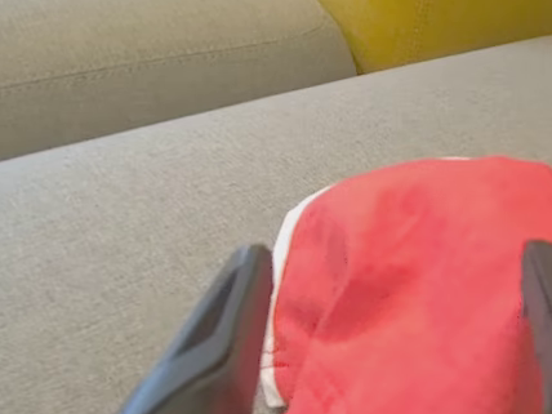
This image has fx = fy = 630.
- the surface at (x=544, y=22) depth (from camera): 65.9 cm
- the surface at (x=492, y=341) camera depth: 10.4 cm
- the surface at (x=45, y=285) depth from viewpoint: 26.3 cm
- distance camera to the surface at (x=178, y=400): 7.8 cm
